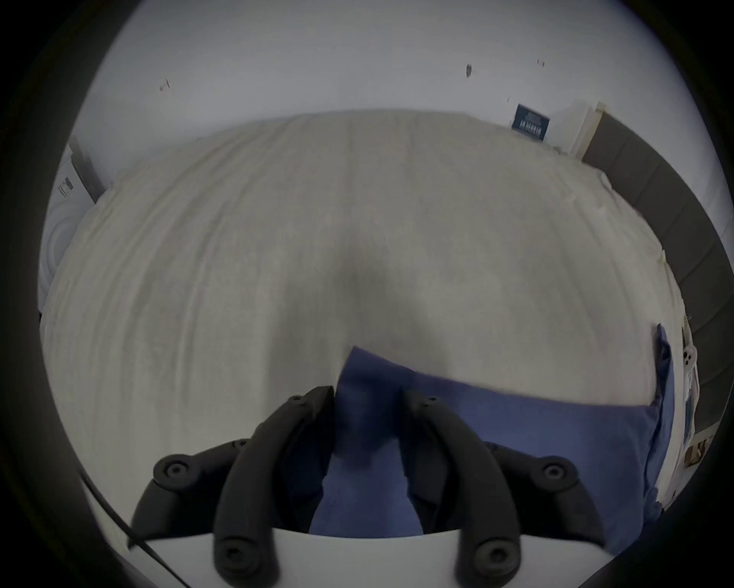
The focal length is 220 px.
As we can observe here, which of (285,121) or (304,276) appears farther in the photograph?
(285,121)

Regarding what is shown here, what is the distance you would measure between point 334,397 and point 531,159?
0.573 metres

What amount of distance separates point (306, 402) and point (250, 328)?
7.0cm

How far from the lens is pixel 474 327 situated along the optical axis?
13.6cm

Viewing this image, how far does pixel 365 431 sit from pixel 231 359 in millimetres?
93

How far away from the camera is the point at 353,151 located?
26.7 cm

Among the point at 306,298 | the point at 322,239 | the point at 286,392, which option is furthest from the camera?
the point at 322,239

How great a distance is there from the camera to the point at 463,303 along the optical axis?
0.475 feet

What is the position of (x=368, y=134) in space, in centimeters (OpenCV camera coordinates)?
(0.1, -27.6, 31.0)

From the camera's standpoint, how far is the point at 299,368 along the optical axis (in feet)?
0.387

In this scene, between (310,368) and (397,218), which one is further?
(397,218)

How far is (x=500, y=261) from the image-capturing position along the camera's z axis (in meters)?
0.167

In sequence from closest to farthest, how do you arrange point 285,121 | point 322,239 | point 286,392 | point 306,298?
point 286,392 → point 306,298 → point 322,239 → point 285,121

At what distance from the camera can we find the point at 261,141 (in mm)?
312

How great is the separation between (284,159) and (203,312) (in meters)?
0.240

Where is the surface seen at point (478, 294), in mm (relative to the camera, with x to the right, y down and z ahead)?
(83, 0, 149)

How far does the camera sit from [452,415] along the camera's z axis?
7.3cm

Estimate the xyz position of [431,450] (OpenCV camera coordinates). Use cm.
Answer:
(2.3, 5.7, 6.4)

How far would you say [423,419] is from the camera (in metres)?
0.075

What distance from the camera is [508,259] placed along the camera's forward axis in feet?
0.555

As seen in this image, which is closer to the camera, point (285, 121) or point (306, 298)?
point (306, 298)

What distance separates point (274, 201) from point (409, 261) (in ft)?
0.491

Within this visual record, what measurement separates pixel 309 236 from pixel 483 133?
0.530 meters
